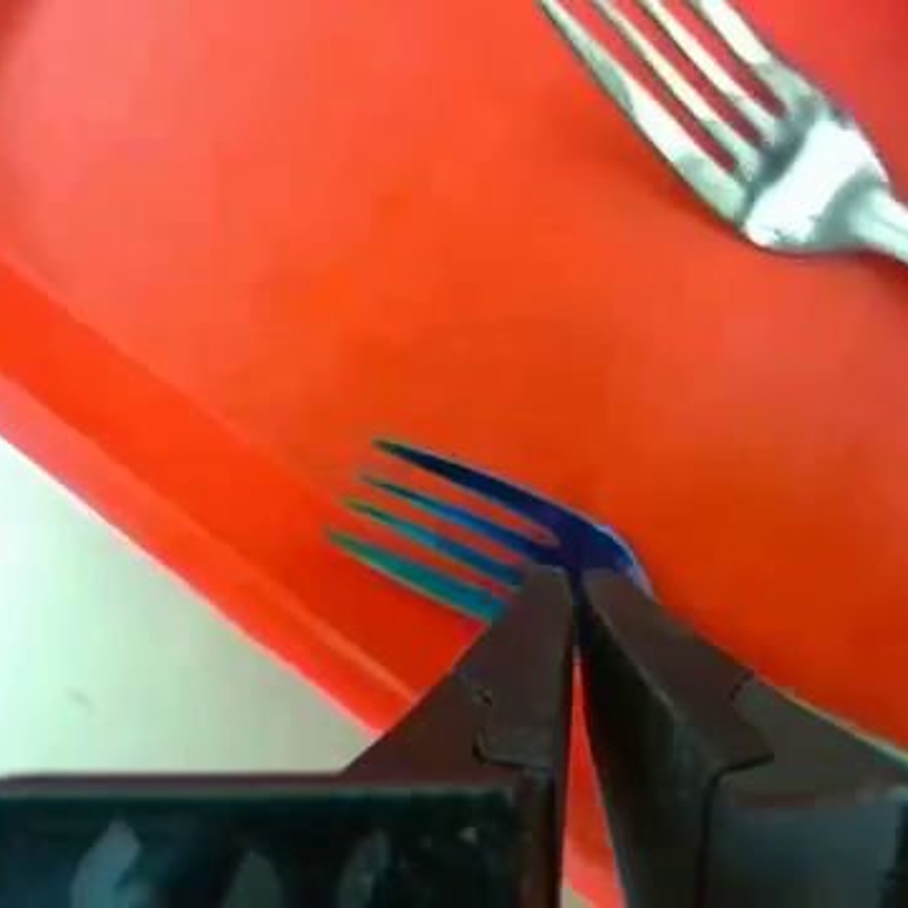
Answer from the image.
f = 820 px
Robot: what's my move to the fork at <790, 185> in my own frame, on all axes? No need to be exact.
Move the gripper 4 cm to the right, 5 cm up and 4 cm forward.
